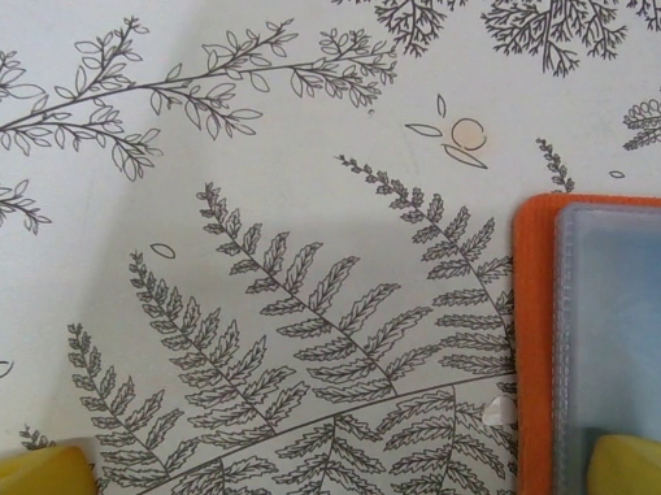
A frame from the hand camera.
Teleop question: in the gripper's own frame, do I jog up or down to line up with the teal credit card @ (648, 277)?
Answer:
up
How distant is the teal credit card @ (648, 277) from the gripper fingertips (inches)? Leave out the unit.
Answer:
2.8
